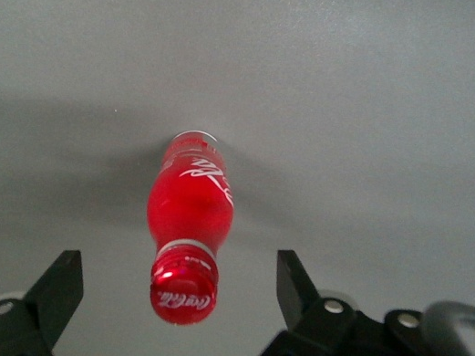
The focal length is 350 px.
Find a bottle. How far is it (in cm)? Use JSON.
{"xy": [190, 209], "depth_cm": 16.7}
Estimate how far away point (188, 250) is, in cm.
14.1
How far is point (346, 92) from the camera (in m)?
0.306
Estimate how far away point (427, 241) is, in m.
0.340
